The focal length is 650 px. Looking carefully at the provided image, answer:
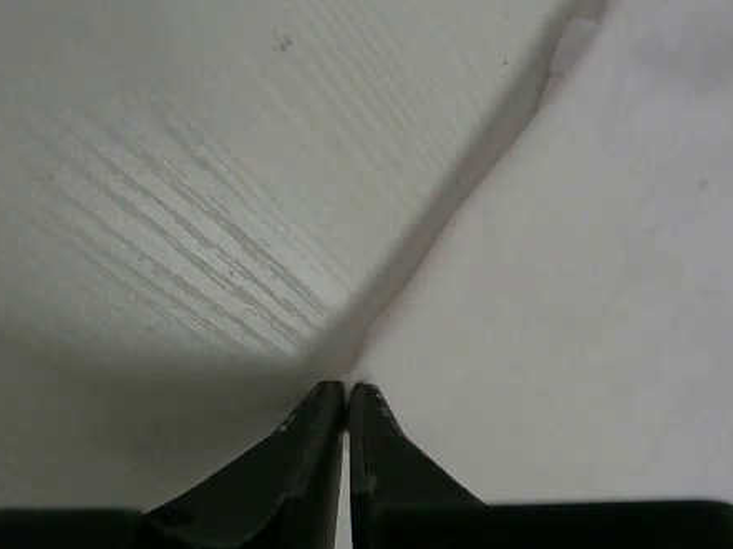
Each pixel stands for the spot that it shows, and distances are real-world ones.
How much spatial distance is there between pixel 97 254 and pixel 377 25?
0.259 ft

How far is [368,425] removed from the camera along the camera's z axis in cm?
11.1

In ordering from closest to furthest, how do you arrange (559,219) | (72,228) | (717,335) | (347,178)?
(72,228) → (347,178) → (559,219) → (717,335)

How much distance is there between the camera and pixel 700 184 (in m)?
0.242

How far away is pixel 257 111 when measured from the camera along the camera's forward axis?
133 millimetres

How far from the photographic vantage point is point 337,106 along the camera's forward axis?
0.145 metres

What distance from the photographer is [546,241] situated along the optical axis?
0.194 meters

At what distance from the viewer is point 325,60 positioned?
0.464 feet

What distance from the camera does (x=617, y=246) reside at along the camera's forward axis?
217 millimetres

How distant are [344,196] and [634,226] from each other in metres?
0.120

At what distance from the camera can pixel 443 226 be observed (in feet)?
0.553

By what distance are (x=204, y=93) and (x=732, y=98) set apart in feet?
0.681

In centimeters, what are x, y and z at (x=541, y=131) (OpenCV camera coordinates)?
(4.9, -4.0, 18.6)

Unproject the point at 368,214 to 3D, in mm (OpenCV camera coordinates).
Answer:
(1, -14, 154)

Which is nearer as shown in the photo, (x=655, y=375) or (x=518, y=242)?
(x=518, y=242)

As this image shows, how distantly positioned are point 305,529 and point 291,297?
63 mm

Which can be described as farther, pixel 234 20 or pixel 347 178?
pixel 347 178

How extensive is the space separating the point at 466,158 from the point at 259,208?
6.1 centimetres

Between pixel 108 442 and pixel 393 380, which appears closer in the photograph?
pixel 108 442

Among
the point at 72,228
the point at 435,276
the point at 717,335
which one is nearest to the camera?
the point at 72,228

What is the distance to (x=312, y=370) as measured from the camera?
0.149m

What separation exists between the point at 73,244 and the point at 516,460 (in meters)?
0.146

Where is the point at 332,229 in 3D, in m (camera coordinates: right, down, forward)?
(-0.008, -0.010, 0.148)
